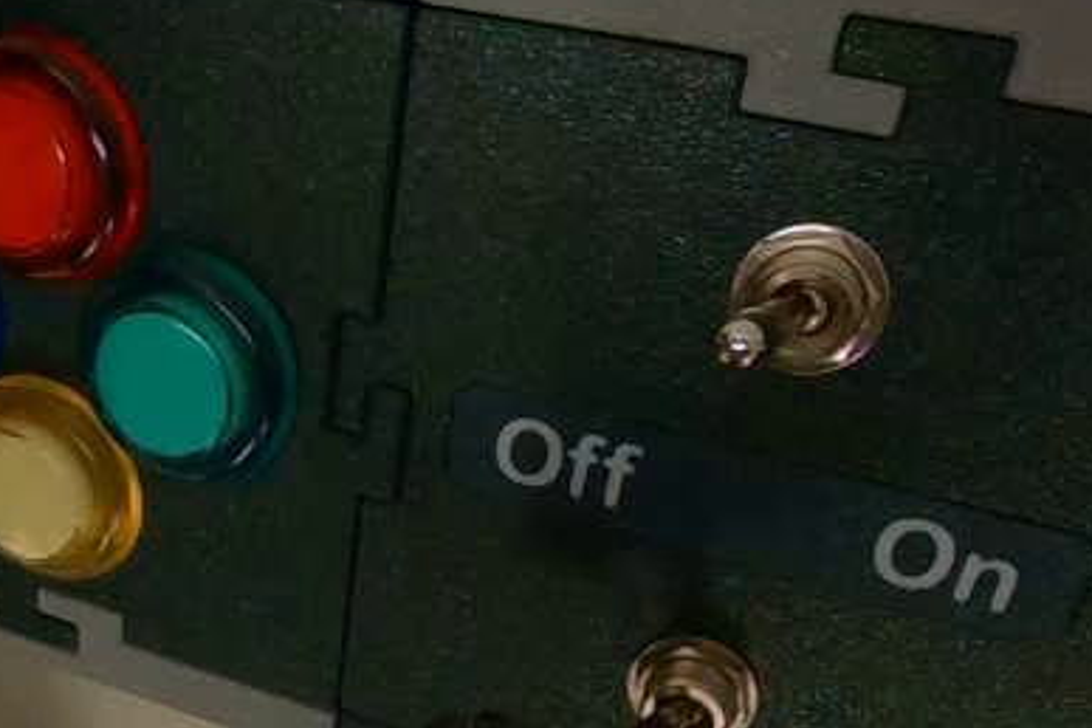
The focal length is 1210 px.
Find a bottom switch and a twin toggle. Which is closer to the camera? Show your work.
Bottom switch: pixel (689, 692), depth ≈ 15.8 cm
Twin toggle: pixel (802, 303), depth ≈ 13.3 cm
Comparison: 13.3 < 15.8
Closer: twin toggle
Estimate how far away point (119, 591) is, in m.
0.195
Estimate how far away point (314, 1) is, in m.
0.144
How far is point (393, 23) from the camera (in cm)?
14.2
